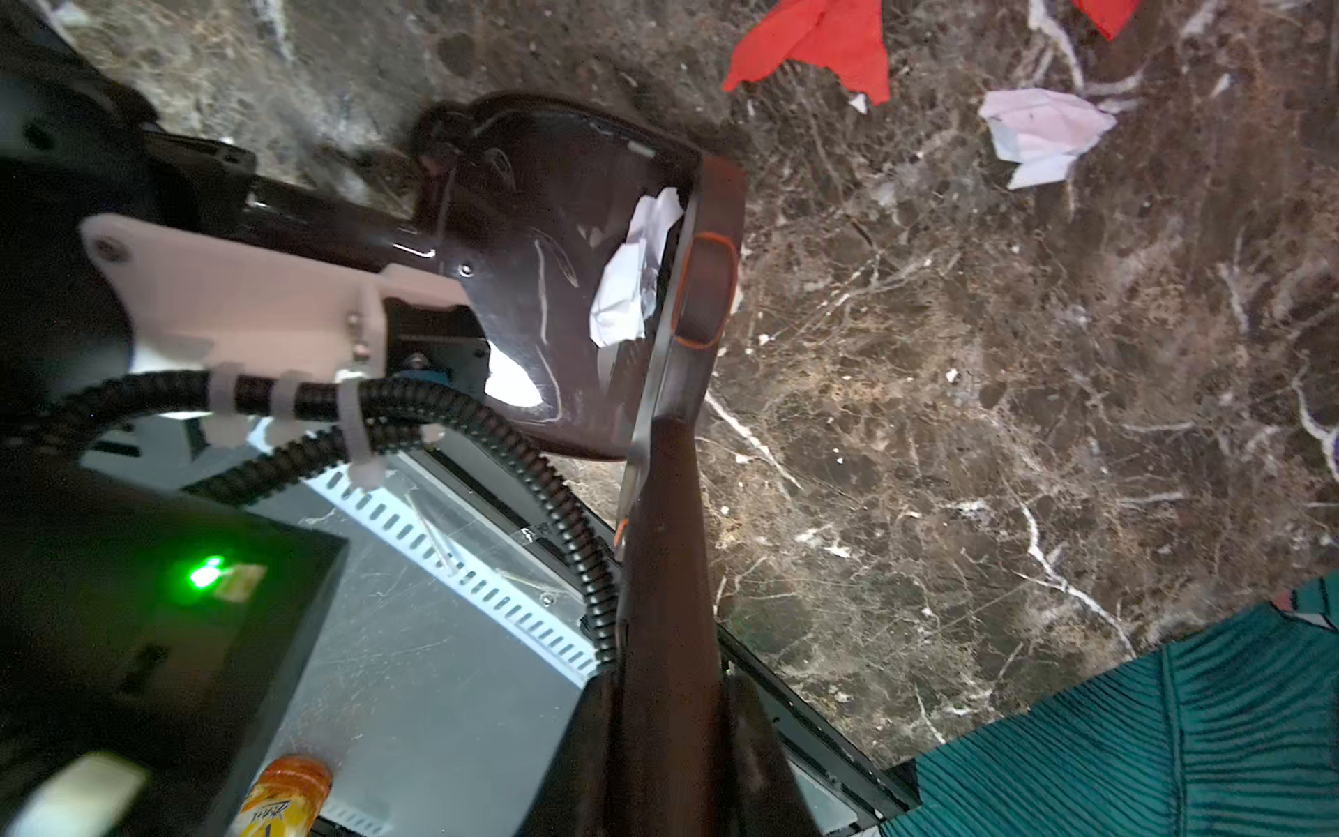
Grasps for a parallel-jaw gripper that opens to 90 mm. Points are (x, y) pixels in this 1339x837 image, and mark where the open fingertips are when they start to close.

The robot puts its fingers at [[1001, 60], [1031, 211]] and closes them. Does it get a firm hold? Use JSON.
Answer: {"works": true}

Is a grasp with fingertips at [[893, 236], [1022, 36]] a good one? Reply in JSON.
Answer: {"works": false, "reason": "slips"}

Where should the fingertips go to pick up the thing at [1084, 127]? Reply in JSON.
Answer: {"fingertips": [[1032, 66], [1034, 200]]}

